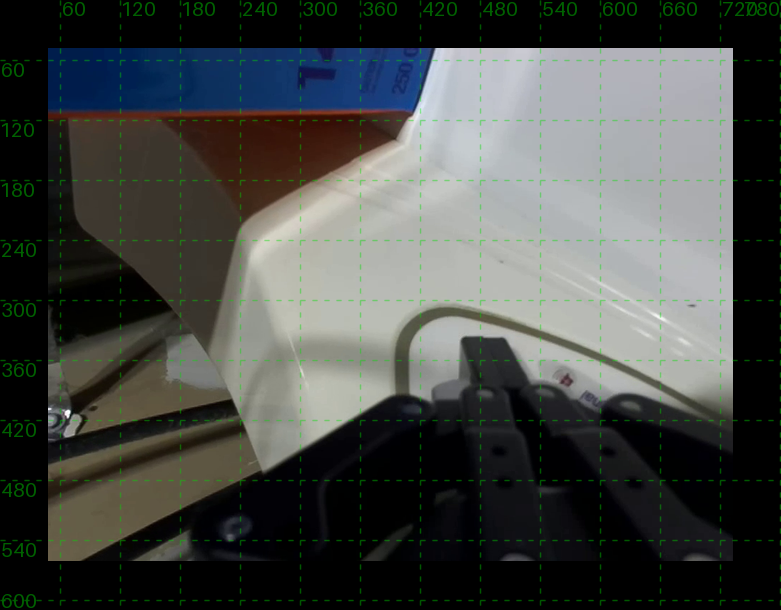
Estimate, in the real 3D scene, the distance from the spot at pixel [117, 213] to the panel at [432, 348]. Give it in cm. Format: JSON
{"answer_cm": 22.5}
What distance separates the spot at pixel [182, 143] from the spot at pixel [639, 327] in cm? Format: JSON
{"answer_cm": 21.0}
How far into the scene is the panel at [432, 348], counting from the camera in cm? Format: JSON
{"answer_cm": 18.4}
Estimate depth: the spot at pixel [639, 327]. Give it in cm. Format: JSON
{"answer_cm": 19.4}
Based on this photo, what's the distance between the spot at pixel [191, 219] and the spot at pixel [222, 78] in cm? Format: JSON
{"answer_cm": 10.4}
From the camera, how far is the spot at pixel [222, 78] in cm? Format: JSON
{"answer_cm": 16.5}
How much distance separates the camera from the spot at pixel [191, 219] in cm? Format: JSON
{"answer_cm": 25.5}
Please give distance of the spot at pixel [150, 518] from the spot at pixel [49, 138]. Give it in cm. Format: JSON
{"answer_cm": 36.1}
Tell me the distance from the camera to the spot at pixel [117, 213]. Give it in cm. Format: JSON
{"answer_cm": 30.8}
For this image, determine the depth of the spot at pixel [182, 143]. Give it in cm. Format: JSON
{"answer_cm": 24.0}
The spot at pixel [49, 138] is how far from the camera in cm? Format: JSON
{"answer_cm": 45.2}
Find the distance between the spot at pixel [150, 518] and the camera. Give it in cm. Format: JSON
{"answer_cm": 50.7}
